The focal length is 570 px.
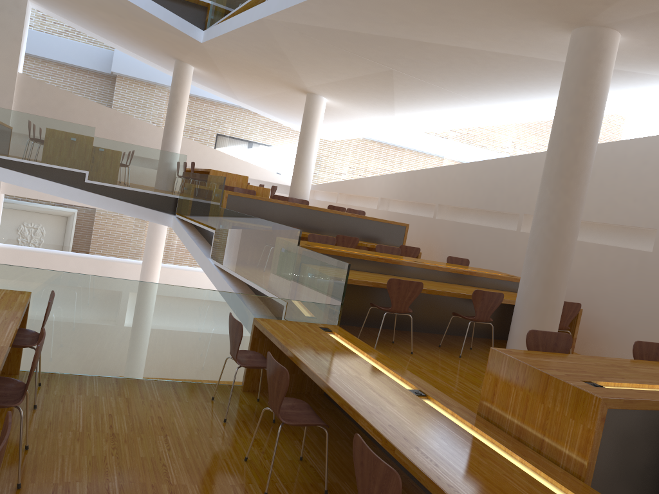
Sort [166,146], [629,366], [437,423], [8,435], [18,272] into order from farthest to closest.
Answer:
[166,146]
[18,272]
[629,366]
[437,423]
[8,435]

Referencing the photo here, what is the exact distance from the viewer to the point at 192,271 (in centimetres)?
1542

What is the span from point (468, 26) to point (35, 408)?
206 inches

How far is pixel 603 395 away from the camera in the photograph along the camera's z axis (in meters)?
2.54

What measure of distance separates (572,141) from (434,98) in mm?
4404

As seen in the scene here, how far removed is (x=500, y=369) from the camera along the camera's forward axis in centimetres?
309

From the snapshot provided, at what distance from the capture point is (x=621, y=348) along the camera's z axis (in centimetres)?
654

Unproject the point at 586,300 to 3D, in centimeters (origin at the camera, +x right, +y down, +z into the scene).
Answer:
(318, 67, 706)

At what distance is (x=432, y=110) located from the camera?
1023cm

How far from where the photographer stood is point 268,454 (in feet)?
11.7

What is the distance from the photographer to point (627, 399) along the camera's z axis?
2565 mm

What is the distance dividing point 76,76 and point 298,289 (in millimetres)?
10997

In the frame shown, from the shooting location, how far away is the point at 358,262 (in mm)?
6185

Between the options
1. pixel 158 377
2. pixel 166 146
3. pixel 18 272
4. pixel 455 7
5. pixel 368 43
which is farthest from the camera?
pixel 166 146

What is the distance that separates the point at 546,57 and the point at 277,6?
10.9 ft

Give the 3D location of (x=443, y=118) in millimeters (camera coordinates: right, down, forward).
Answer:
(2102, -2388, 10562)

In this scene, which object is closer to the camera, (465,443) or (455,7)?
(465,443)

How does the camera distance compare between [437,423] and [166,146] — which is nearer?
[437,423]

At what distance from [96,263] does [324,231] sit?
789cm

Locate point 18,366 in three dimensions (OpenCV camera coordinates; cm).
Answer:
(-224, 86, 410)

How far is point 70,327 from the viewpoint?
4.26m

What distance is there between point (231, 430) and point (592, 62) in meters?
4.41

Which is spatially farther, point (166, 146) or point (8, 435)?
point (166, 146)
